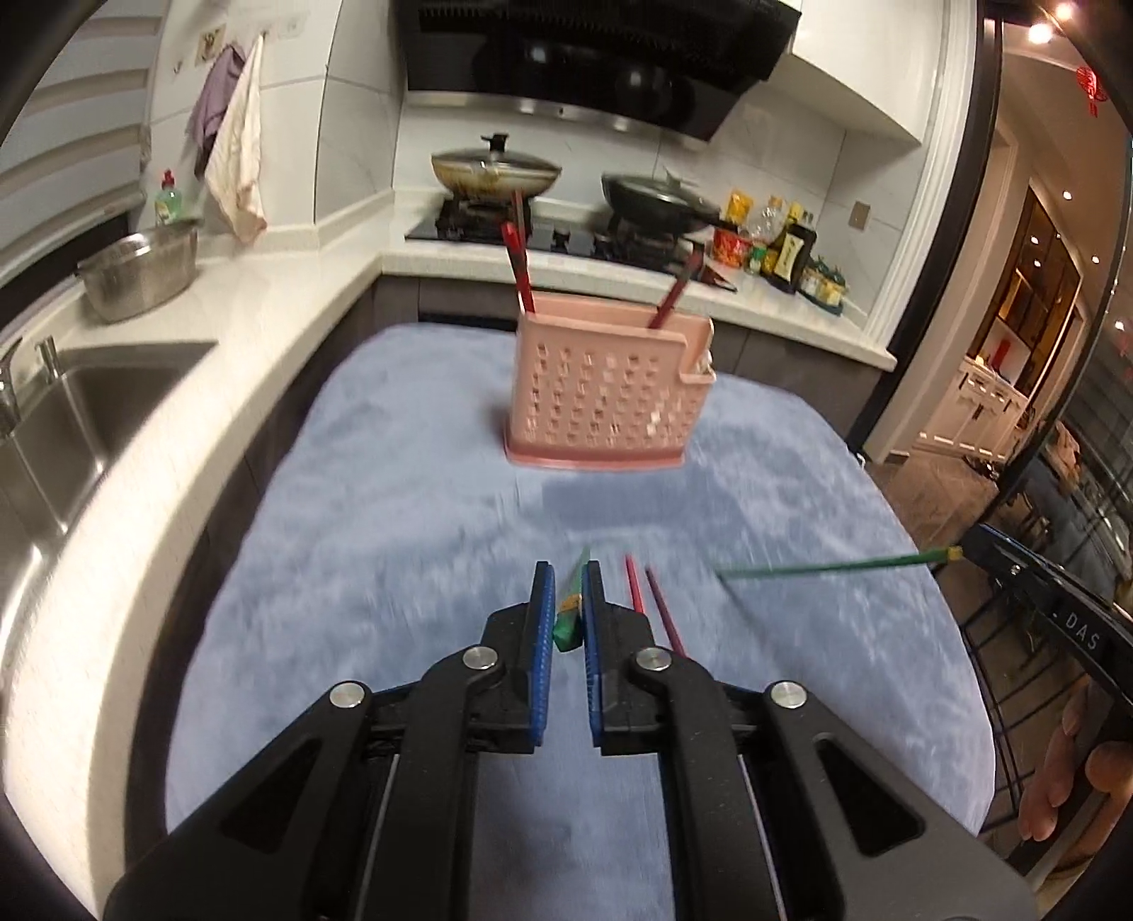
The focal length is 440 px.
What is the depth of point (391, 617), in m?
0.260
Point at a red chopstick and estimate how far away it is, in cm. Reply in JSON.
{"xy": [513, 241], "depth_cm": 26.8}
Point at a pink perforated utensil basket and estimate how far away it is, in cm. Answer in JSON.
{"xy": [607, 391], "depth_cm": 36.8}
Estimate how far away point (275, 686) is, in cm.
19.7
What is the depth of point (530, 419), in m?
0.381
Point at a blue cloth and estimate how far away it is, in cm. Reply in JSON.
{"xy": [395, 529], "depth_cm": 31.7}
